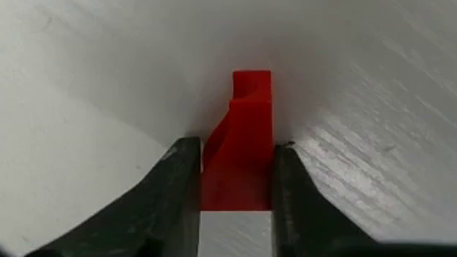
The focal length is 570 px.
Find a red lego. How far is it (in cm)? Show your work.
Position in the image: (238, 147)
Opposite edges: (234, 210), (241, 71)
Size in pixels = sqrt((241 - 234)^2 + (210 - 71)^2) = 139 px
Physical size ≈ 3.7 cm
Depth = focal length * physical size / size in pixels = 570 * 3.7 / 139 = 15.2 cm
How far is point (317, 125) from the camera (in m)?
0.147
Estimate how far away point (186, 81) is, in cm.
14.1
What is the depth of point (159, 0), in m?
0.131
